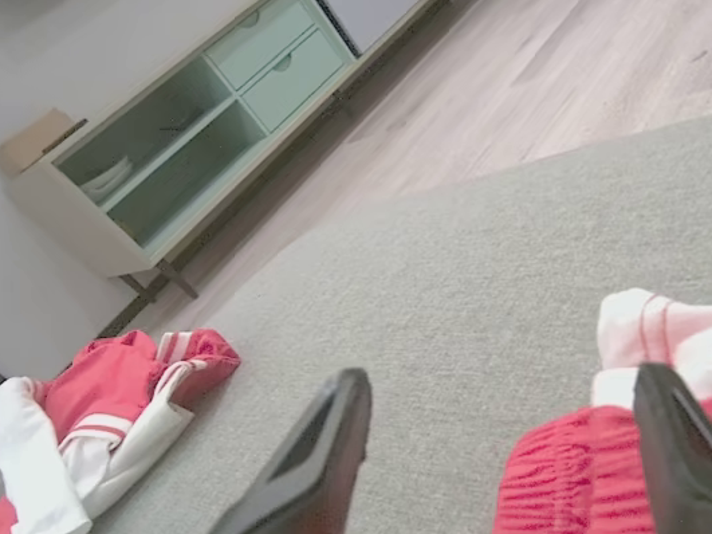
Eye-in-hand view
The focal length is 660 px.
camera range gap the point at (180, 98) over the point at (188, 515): 1.85 m
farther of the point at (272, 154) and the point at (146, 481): the point at (272, 154)
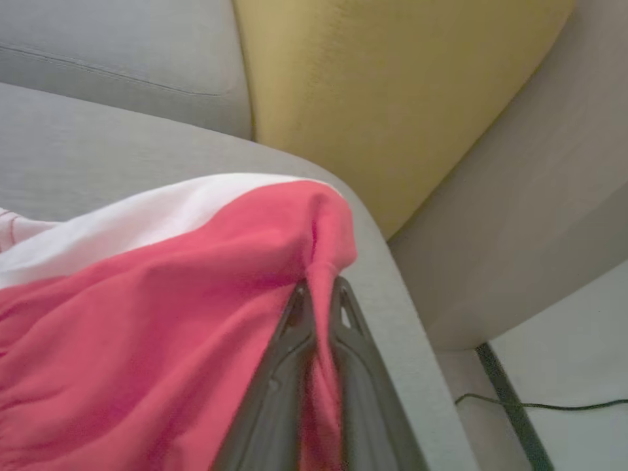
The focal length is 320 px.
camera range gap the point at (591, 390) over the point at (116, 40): 0.21 m
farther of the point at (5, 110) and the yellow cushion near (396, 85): the yellow cushion near (396, 85)
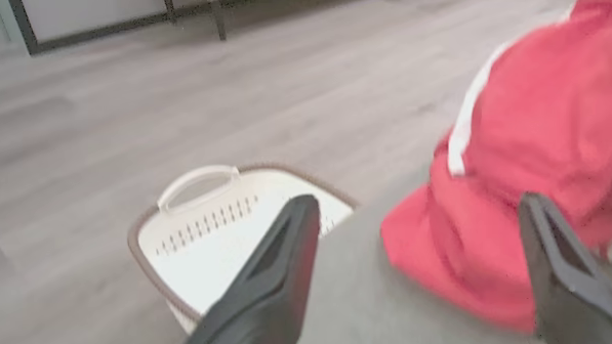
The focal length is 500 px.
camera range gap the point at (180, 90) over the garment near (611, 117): 1.23 m
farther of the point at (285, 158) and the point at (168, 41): the point at (168, 41)
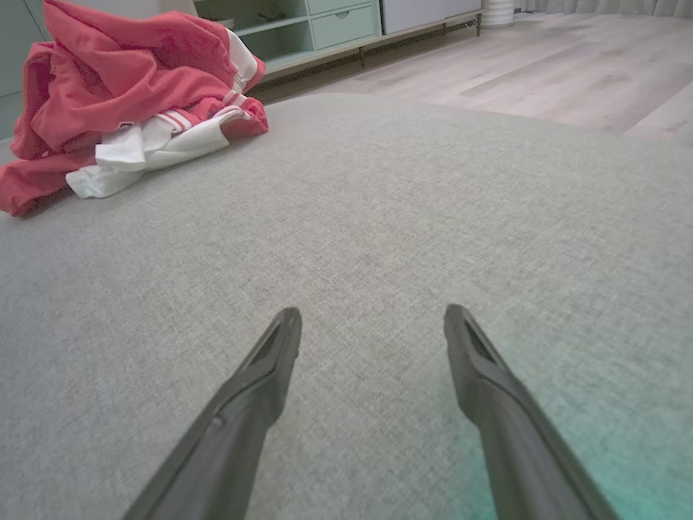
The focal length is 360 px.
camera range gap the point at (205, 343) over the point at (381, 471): 0.05 m
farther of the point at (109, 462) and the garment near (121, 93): the garment near (121, 93)
